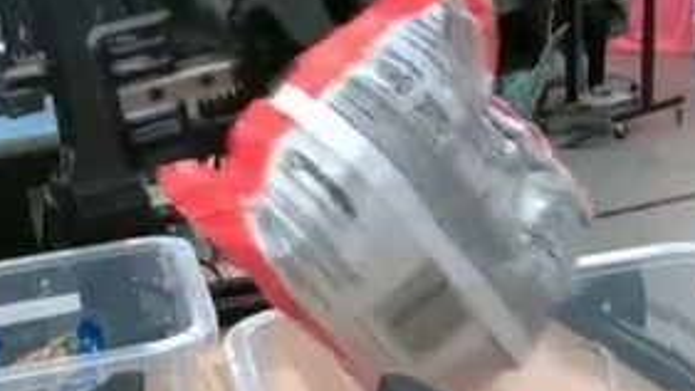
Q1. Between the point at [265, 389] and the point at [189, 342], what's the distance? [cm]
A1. 4.5 cm

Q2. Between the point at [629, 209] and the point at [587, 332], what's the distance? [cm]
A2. 330.6 cm

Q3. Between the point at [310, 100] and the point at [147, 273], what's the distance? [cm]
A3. 36.4 cm

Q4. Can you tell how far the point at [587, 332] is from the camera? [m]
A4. 0.427 m

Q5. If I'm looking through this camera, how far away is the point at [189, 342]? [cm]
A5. 35.7 cm

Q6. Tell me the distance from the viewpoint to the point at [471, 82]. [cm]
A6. 19.3 cm

